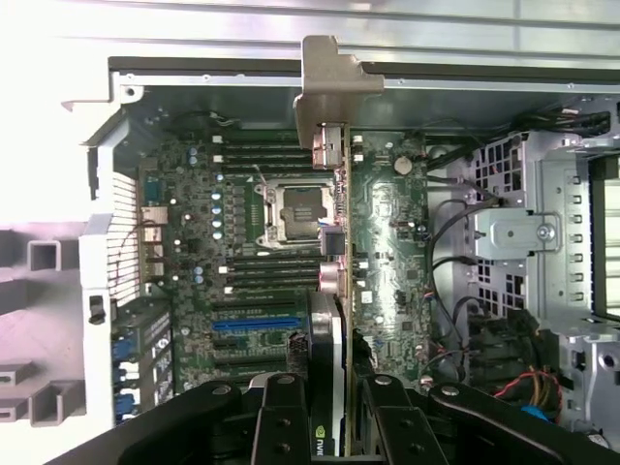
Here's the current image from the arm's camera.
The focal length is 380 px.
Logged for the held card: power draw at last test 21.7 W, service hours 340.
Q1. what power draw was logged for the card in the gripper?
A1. 21.7 W

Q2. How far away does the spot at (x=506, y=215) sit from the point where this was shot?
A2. 36 cm

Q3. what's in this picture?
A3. A gripper is holding a graphics card over the inside of an open desktop computer.

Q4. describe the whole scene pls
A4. The view looks down into an open metal computer case with a green circuit board, an exposed CPU socket and rows of memory slots. Black gripper fingers hold a graphics card edge-on over the middle of the board. Cables and metal bays fill the right side, and some grey block-shaped parts sit on a surface at the left.

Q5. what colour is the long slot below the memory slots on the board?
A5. The long slot is blue.

